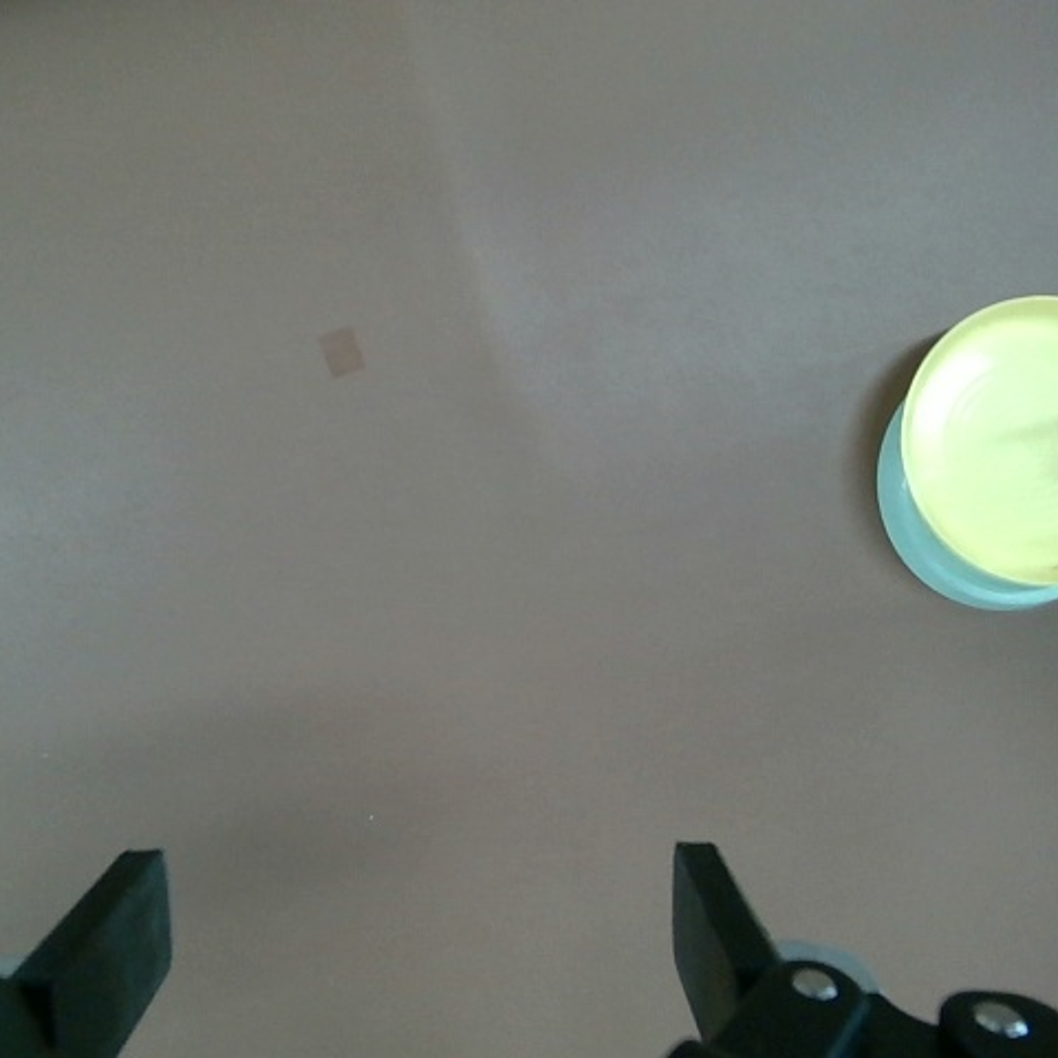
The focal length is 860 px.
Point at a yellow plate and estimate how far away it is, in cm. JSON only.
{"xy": [1041, 402], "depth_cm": 54.8}
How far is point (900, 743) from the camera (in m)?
0.587
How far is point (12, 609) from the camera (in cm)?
58.0
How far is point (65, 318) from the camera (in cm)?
57.0
